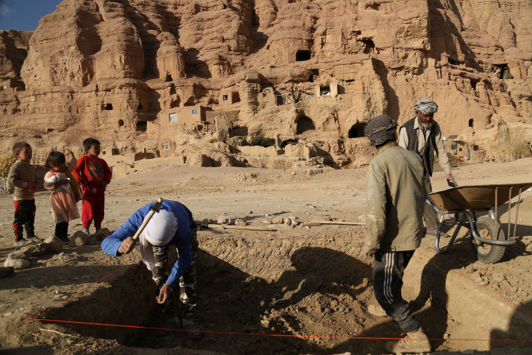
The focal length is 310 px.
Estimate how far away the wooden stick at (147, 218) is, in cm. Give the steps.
Endpoints: (162, 198), (134, 240)
Real size ≈ 41.7 cm
Size in pixels = sqrt((162 - 134)^2 + (240 - 198)^2) = 50 px
Depth = focal length * real size / size in pixels = 310 * 41.7 / 50 = 258.5 cm
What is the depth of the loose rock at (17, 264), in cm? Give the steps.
Endpoints: (4, 264), (30, 264)
Real size ≈ 28.2 cm
Size in pixels = 30 - 4 = 26 px
Depth = focal length * real size / size in pixels = 310 * 28.2 / 26 = 336.2 cm
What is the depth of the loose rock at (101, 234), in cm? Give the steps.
Endpoints: (95, 238), (108, 229)
Real size ≈ 23.9 cm
Size in pixels = sqrt((108 - 95)^2 + (238 - 229)^2) = 16 px
Depth = focal length * real size / size in pixels = 310 * 23.9 / 16 = 463.1 cm
